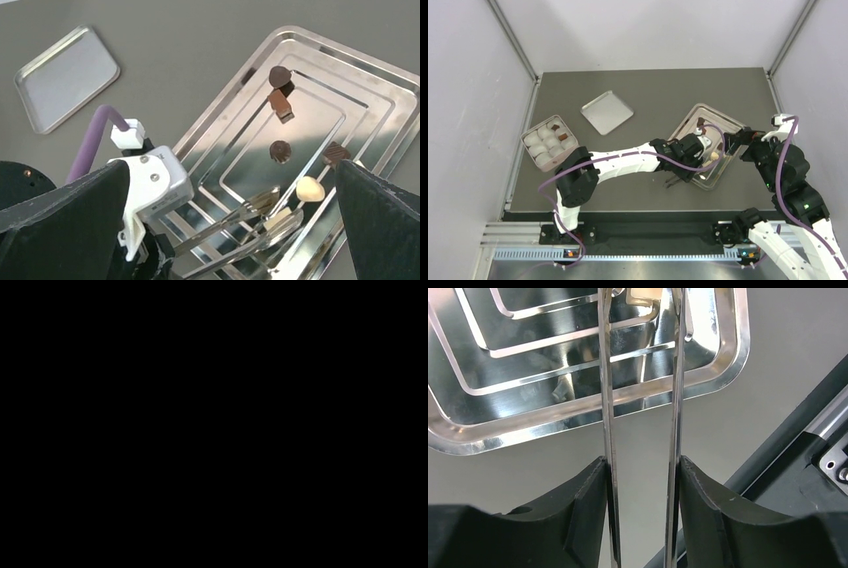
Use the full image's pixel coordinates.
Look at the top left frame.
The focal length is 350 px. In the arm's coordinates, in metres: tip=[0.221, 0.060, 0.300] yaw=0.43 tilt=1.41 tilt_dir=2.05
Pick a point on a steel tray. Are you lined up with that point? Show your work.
Steel tray: pixel (404, 85)
Where the gripper would land, going straight down: (308, 262)
Gap right in the picture ≈ 0.146 m
Gap up in the picture ≈ 0.208 m
Picture right, in the arm's axes = (cos(yaw), sin(yaw)) = (cos(0.43), sin(0.43)) = (0.909, 0.417)
Picture up, in the arm's axes = (-sin(yaw), cos(yaw)) = (-0.417, 0.909)
Move = gap right * picture right + gap up * picture up = 0.146 * (0.909, 0.417) + 0.208 * (-0.417, 0.909) = (0.046, 0.250) m
Goal = tip + move = (0.221, 0.060) + (0.046, 0.250) = (0.267, 0.310) m
Distance to move = sqrt(0.046^2 + 0.250^2) = 0.254 m
Lined up (within 0.02 m)? 0.254 >= 0.02, so no
